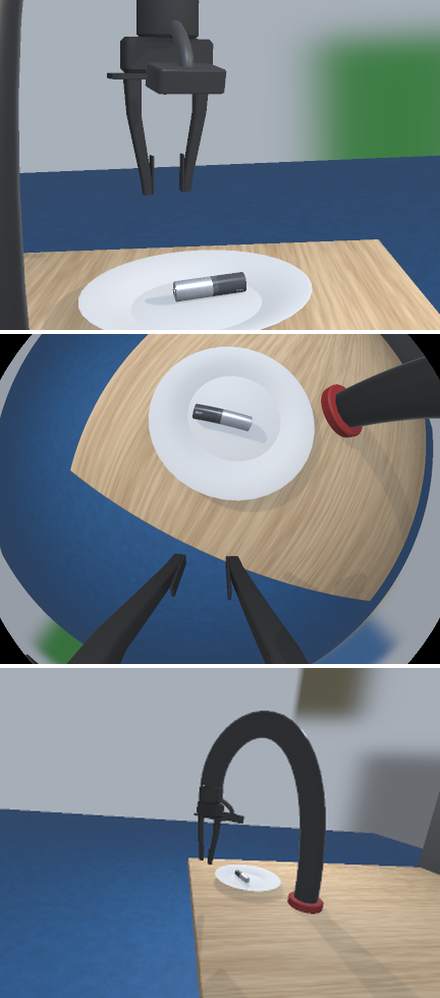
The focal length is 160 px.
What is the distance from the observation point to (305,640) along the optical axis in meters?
1.36

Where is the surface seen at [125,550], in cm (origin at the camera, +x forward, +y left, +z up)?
(90.8, 66.0, -35.8)

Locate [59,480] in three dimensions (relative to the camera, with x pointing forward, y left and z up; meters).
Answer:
(0.772, 1.288, 0.147)

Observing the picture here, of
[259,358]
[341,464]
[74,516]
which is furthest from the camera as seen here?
[74,516]

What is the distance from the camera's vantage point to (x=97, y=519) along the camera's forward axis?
33.62 inches

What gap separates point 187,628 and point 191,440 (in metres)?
1.63

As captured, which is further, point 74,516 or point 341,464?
point 74,516

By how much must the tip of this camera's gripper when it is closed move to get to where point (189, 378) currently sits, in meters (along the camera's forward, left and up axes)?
(0.025, 0.025, 0.198)

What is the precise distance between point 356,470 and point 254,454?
198 mm

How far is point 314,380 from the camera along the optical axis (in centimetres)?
16.3

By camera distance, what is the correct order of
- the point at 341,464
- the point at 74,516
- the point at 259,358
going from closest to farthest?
the point at 259,358, the point at 341,464, the point at 74,516

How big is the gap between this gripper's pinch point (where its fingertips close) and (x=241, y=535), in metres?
0.09

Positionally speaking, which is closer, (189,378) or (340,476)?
(189,378)

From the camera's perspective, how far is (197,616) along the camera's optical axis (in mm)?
1063

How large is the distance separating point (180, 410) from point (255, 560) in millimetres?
223

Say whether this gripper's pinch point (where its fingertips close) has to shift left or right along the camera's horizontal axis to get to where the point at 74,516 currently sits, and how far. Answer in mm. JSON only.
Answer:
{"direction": "left", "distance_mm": 1125}

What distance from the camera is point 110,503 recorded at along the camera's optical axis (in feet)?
2.76

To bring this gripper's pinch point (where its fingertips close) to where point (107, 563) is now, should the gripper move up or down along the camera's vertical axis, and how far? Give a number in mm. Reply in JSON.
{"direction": "down", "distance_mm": 453}

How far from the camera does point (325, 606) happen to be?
119.2 cm

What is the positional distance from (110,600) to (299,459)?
1741mm

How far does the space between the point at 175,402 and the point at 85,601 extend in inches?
84.83

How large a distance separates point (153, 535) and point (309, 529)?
90.5 centimetres

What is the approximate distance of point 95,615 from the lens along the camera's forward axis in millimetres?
1061

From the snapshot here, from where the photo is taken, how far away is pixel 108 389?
148mm

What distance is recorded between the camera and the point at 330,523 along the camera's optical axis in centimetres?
20.9

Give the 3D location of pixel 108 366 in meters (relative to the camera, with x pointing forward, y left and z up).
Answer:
(0.635, 0.836, 0.995)

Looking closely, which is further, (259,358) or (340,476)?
(340,476)
